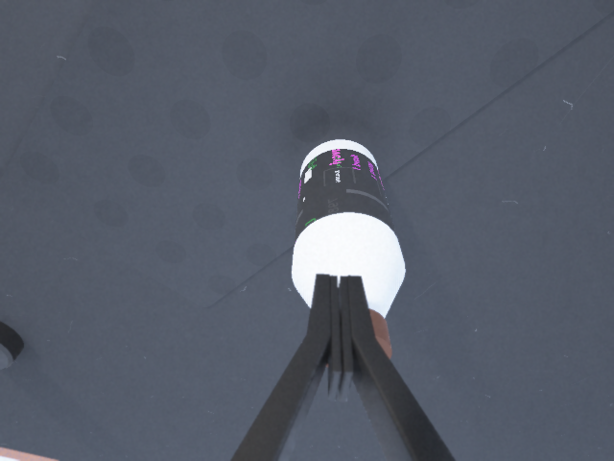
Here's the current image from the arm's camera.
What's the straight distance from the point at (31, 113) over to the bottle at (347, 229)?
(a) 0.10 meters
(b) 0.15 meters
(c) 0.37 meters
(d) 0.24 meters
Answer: (d)
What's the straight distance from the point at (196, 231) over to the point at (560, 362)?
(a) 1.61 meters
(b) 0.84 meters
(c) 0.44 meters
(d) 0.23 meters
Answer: (c)
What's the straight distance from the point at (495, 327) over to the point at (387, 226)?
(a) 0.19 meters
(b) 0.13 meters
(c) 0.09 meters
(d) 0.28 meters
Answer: (d)
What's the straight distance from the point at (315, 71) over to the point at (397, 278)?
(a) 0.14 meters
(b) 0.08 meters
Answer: (a)
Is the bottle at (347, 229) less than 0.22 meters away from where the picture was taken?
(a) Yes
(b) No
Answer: (a)
